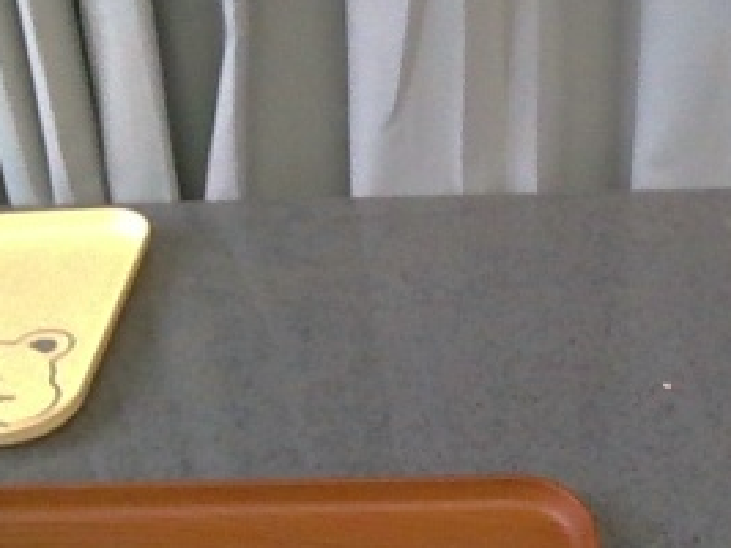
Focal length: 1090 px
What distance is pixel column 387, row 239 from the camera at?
Close to 67.3 cm.

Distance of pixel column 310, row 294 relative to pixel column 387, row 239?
It's about 7.5 cm.

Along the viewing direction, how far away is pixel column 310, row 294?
62.3 cm from the camera.

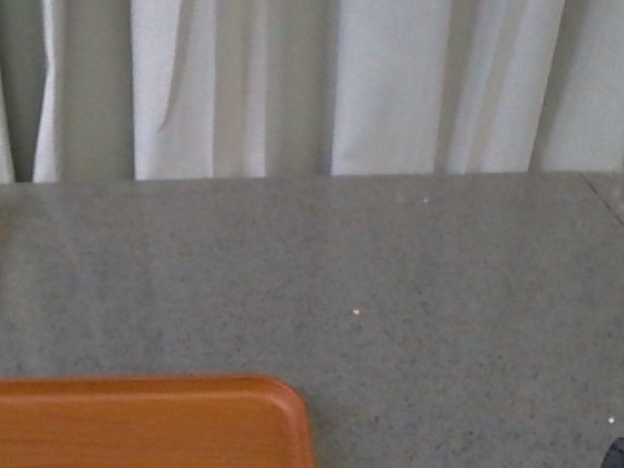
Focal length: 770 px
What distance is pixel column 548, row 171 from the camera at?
Close to 75.7 cm.

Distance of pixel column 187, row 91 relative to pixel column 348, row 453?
It's about 37.2 cm.

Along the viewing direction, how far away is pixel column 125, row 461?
40.4 cm from the camera.

